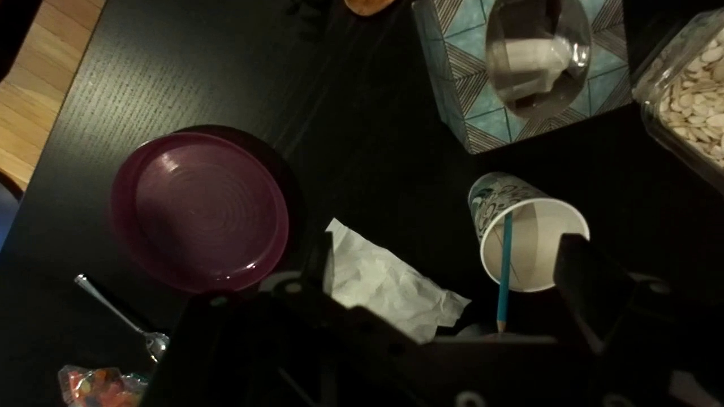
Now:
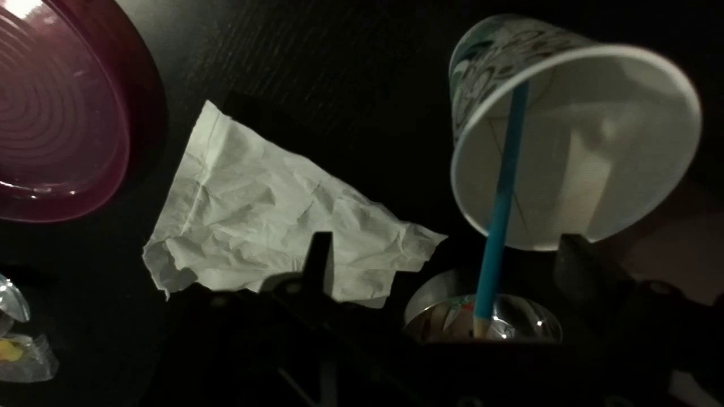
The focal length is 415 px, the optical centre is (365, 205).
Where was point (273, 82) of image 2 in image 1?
[369, 207]
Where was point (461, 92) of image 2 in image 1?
[479, 213]
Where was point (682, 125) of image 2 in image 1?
[581, 228]
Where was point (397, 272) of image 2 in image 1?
[438, 327]
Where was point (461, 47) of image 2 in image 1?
[475, 188]
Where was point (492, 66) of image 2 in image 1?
[494, 203]
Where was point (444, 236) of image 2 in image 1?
[469, 300]
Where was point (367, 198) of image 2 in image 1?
[421, 274]
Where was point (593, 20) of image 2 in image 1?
[543, 173]
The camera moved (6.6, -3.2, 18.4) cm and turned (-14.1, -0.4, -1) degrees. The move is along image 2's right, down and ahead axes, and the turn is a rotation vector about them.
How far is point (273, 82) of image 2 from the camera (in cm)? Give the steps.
Same point in image 1: (369, 207)
Lens distortion: small
With the camera's turn undone = (369, 207) rotated by (14.1, 0.4, 1) degrees = (373, 103)
Shift in x = 373 - 273 = 100 px
Pixels from centre = 373 - 365 = 8 px
Depth = (focal length * move right - pixels from centre * move ahead) / shift = (415 * 6.6 - 8 * 18.4) / 100 = (2739 - 147.2) / 100 = 2591.8 / 100 = 25.9 cm
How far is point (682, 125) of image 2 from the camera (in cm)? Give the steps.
Same point in image 1: (581, 228)
Lens distortion: small
With the camera's turn undone = (581, 228) rotated by (14.1, 0.4, 1) degrees = (589, 129)
Shift in x = 589 - 682 = -93 px
Pixels from centre = 589 - 365 = 224 px
Depth = (focal length * move right - pixels from centre * move ahead) / shift = (415 * 6.6 - 224 * 18.4) / (-93) = (2739 - 4121.6) / (-93) = -1382.6 / (-93) = 14.9 cm
